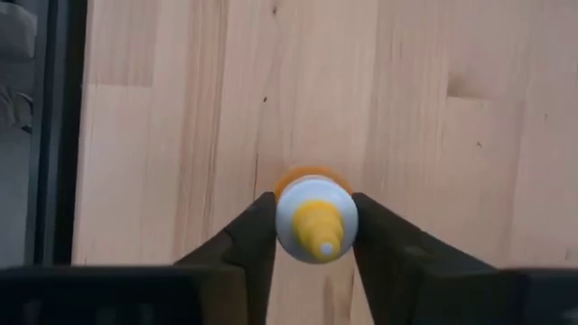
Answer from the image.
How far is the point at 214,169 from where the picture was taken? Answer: 187 mm.
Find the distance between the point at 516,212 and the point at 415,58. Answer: 113 mm.
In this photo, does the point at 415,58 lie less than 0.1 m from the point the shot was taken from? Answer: No.
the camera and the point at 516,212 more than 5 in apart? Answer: Yes.
